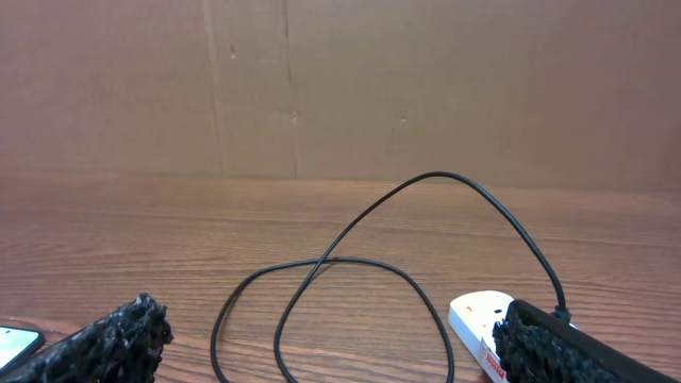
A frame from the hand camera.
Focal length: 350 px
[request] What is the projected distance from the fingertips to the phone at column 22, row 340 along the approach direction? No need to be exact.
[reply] 15 cm
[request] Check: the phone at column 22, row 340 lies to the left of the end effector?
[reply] yes
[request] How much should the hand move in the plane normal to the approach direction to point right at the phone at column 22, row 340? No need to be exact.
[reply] left 29 cm and down 18 cm
